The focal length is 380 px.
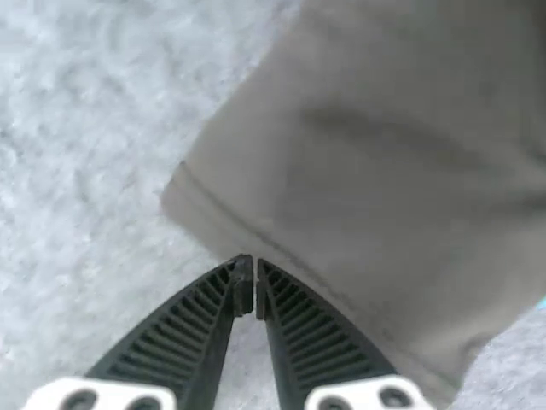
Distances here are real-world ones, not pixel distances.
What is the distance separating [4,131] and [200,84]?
100mm

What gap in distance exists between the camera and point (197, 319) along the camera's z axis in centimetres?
10.0

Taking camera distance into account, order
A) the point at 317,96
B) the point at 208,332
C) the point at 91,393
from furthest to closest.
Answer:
the point at 317,96
the point at 208,332
the point at 91,393

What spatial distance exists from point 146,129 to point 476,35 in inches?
6.48

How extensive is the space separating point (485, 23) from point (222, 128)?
13.2 centimetres

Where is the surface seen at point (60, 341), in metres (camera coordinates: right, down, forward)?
(-0.134, 0.082, 0.234)

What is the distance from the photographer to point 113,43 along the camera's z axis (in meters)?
0.180

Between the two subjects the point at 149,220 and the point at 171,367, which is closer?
the point at 171,367

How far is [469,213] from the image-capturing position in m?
0.185

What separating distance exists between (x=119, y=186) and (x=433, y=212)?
0.160 m

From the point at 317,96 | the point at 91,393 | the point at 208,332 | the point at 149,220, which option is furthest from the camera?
the point at 149,220

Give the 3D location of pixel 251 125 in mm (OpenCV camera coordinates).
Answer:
(-14, -38, 180)

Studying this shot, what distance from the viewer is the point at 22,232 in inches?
8.23

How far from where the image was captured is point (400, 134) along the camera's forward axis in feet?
0.594

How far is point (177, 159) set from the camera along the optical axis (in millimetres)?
198

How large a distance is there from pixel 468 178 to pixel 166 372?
160 mm

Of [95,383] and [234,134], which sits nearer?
[95,383]

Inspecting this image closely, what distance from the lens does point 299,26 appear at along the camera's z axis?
179mm

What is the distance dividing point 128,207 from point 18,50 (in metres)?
0.088

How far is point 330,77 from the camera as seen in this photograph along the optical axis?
180mm

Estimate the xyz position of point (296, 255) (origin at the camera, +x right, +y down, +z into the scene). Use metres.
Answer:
(0.007, 0.024, 0.184)

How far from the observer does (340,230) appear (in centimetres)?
18.6

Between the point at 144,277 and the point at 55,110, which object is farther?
the point at 144,277
